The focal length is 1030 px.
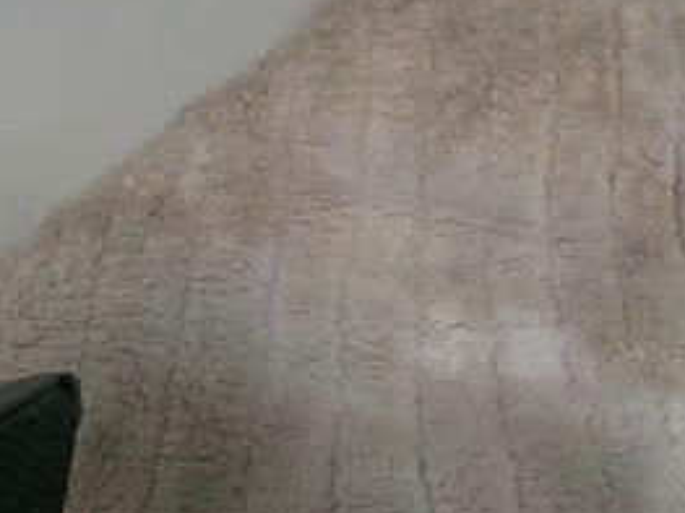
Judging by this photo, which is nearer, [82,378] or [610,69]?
[82,378]

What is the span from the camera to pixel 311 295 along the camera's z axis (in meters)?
0.144

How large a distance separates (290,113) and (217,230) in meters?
0.031

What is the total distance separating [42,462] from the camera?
9.0 centimetres

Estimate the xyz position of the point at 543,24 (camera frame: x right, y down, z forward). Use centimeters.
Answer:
(3.7, -4.3, 19.5)

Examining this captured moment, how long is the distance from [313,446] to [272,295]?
2.3 centimetres

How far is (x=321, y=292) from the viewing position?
0.475 feet

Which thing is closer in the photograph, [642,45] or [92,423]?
[92,423]

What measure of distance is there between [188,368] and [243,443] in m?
0.012

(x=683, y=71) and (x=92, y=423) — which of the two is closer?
(x=92, y=423)

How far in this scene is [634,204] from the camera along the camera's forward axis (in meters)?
0.174

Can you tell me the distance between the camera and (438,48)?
18.6 centimetres

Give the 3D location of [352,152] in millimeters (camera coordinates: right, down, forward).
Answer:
(2, -16, 165)

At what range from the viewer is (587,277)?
0.532 feet

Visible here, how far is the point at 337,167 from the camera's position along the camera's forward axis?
0.162m

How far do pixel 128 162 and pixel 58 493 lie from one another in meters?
0.070

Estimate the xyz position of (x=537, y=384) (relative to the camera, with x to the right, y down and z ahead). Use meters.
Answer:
(0.028, 0.018, 0.146)

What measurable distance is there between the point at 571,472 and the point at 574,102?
7.4 centimetres

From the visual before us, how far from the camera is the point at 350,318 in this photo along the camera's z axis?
14.4 centimetres

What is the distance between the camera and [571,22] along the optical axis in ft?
0.644

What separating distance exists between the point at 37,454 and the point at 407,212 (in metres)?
0.085
